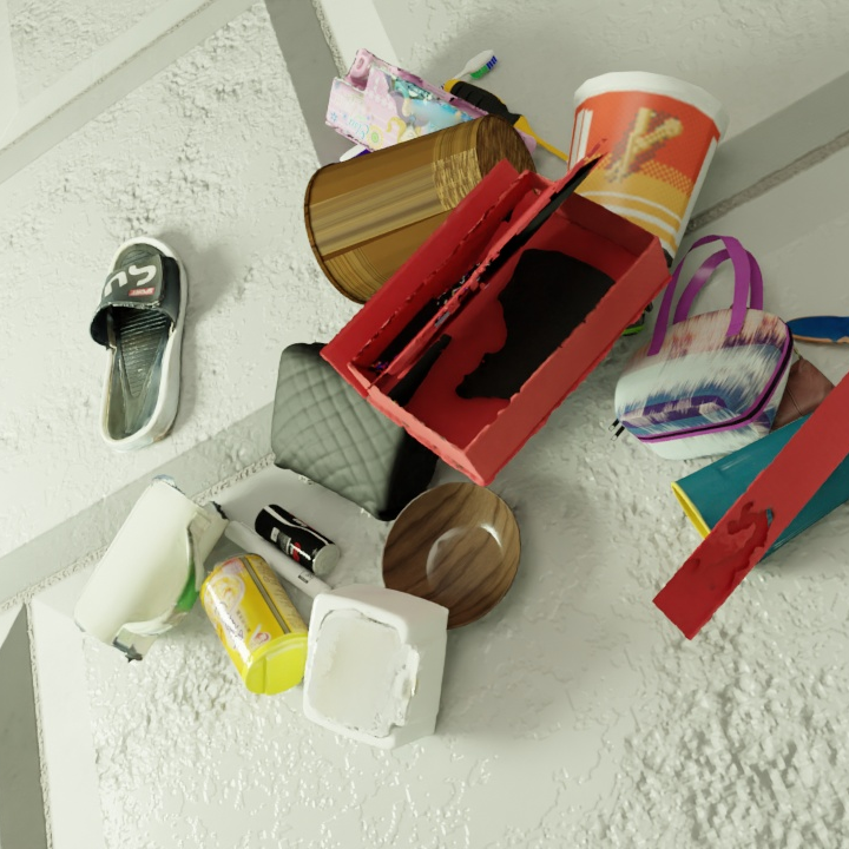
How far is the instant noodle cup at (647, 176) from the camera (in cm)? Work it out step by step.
Opposite edges: (666, 75), (611, 212)
True size ≈ 11.8 cm
Size in pixels = √((666 − 611)² + (212 − 75)²) = 148 px
Focal length ≈ 1080 px
Depth = focal length × true size / size in pixels = 1080 × 11.8 / 148 = 86.1 cm
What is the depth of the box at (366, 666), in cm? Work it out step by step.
Opposite edges: (372, 585), (373, 746)
True size ≈ 11.9 cm
Size in pixels = √((373 − 372)² + (746 − 585)²) = 161 px
Depth = focal length × true size / size in pixels = 1080 × 11.9 / 161 = 79.8 cm
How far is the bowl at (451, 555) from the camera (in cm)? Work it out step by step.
Opposite edges: (453, 481), (453, 629)
True size ≈ 11.6 cm
Size in pixels = 629 − 481 = 148 px
Depth = focal length × true size / size in pixels = 1080 × 11.6 / 148 = 84.6 cm
